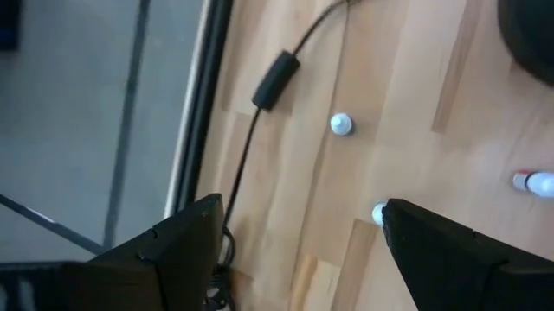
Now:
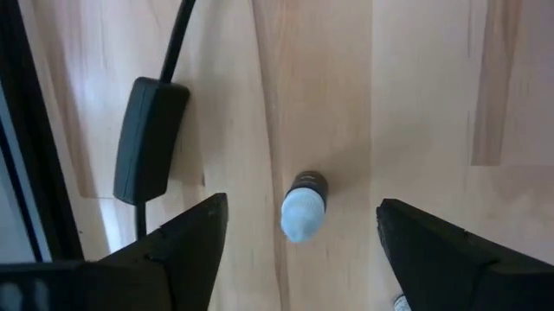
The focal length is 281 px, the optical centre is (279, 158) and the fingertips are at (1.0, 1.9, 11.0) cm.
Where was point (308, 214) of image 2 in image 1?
[344, 125]
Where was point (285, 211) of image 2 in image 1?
[333, 120]
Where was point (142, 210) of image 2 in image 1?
[258, 115]
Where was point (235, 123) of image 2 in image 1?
[317, 86]
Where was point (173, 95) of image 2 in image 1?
[294, 64]
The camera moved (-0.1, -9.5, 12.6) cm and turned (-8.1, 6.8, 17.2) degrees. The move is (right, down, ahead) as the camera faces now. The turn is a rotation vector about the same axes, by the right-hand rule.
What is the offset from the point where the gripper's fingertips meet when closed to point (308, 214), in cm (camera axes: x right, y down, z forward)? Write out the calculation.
In image 1: (344, 125)
Lens distortion: small
Without the rotation = (344, 125) rotated by (8.1, -6.8, -17.2) degrees = (293, 72)
Shift in y = 72 - 214 = -142 px
Pixels from centre = 72 - 158 = -86 px
Depth = (focal length * move down - pixels from centre * move ahead) / shift = (281 * (-9.5) - (-86) * 12.6) / (-142) = (-2669.5 - (-1083.6)) / (-142) = -1585.9 / (-142) = 11.2 cm
Right of the camera = (x - centre x) * depth / focal length = (308 - 279) * 11.2 / 281 = 1.2 cm
Down from the camera = (y - centre y) * depth / focal length = (214 - 158) * 11.2 / 281 = 2.2 cm
From the fingertips = (right, down, depth) - fingertips = (1.2, 2.2, 11.2) - (1.0, 1.9, 11.0) = (0.2, 0.3, 0.2) cm
Between the fingers? yes
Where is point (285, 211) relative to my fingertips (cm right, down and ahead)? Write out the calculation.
In image 1: (333, 120)
Lens distortion: small
Without the rotation = (333, 120) rotated by (8.1, -6.8, -17.2) degrees = (281, 70)
Shift in y = 70 - 211 = -141 px
Pixels from centre = 70 - 158 = -88 px
Depth = (focal length * move down - pixels from centre * move ahead) / shift = (281 * (-9.5) - (-88) * 12.6) / (-141) = (-2669.5 - (-1108.8)) / (-141) = -1560.7 / (-141) = 11.1 cm
Right of the camera = (x - centre x) * depth / focal length = (285 - 279) * 11.1 / 281 = 0.2 cm
Down from the camera = (y - centre y) * depth / focal length = (211 - 158) * 11.1 / 281 = 2.1 cm
From the fingertips = (right, down, depth) - fingertips = (0.2, 2.1, 11.1) - (1.0, 1.9, 11.0) = (-0.8, 0.2, 0.1) cm
Between the fingers? yes
